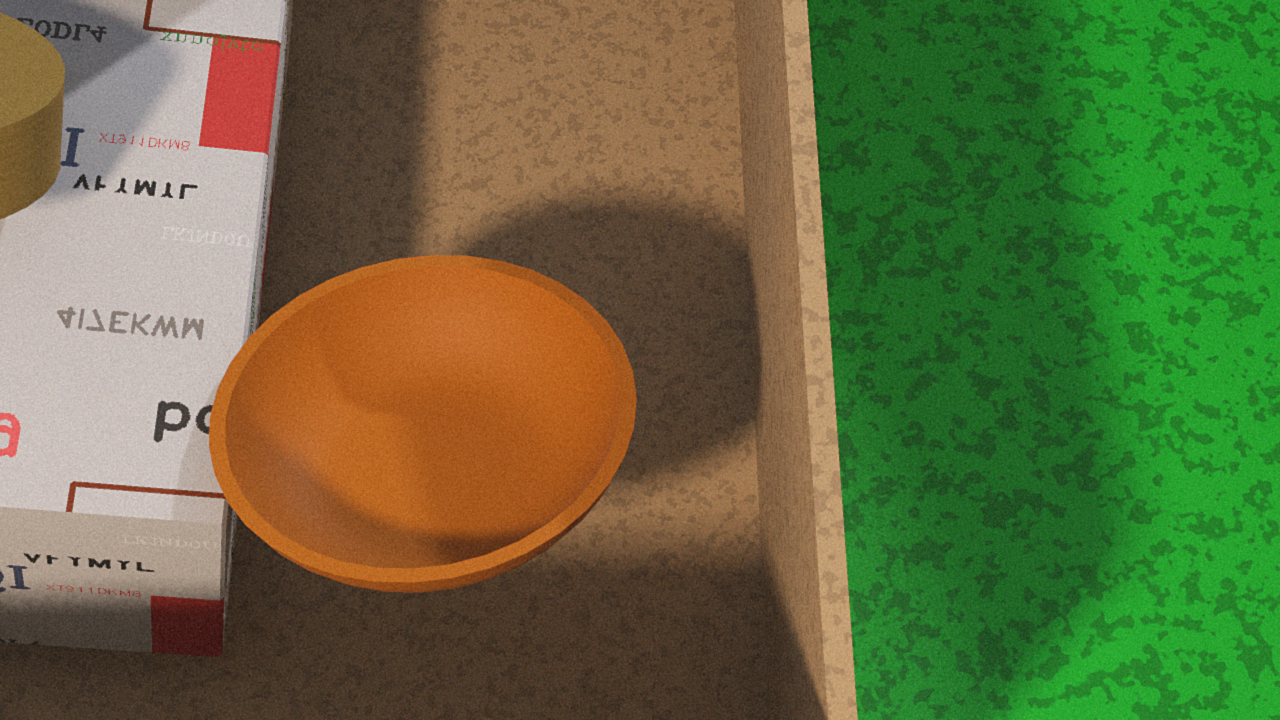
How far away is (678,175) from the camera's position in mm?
529

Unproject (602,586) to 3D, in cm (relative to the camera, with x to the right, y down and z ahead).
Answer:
(-0.8, 4.9, 47.4)

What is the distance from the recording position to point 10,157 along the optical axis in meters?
0.400

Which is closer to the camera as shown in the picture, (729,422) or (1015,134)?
(729,422)

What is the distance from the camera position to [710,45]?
549 millimetres

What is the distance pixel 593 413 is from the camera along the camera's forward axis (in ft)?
1.374

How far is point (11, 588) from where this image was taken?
42.5 centimetres

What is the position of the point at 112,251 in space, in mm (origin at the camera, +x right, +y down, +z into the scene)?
(-103, -21, 431)

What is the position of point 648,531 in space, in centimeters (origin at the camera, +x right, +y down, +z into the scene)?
(0.2, 3.7, 48.1)

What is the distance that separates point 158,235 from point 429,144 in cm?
11.1

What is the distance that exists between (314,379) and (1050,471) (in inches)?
6.64

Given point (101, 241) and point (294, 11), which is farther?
point (294, 11)

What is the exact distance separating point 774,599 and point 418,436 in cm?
7.9

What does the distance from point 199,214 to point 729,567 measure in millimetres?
135

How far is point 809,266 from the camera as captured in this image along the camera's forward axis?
37.7 cm

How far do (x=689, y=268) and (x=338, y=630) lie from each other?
11.9cm

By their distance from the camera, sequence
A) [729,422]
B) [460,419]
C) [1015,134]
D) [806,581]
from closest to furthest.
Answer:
[806,581], [460,419], [729,422], [1015,134]

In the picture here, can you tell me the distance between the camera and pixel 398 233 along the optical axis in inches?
20.46

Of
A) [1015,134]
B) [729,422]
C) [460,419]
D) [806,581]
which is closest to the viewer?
[806,581]

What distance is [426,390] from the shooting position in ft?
1.427

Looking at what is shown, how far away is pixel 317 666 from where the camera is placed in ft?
1.522

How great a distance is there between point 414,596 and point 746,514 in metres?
0.074

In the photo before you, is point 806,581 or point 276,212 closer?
point 806,581
